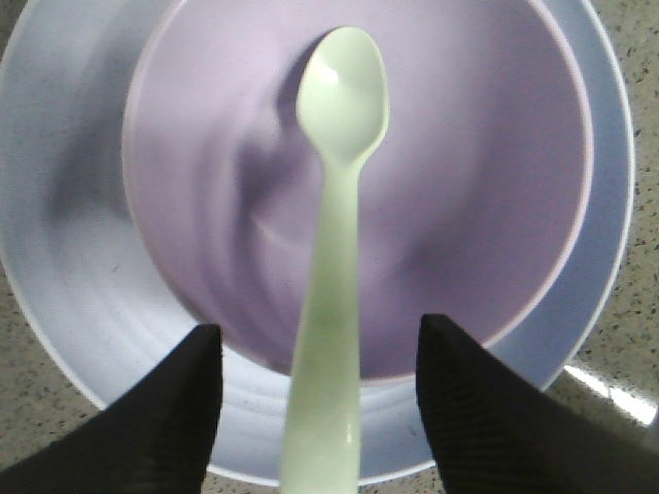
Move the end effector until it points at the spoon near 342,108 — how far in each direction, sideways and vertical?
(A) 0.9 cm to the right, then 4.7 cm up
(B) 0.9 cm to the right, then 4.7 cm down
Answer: (A) 0.9 cm to the right, then 4.7 cm up
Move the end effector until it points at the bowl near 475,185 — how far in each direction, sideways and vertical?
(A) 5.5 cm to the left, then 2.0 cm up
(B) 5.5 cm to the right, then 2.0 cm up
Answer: (B) 5.5 cm to the right, then 2.0 cm up
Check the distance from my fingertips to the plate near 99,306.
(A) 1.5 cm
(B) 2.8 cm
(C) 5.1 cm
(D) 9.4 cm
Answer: (D) 9.4 cm
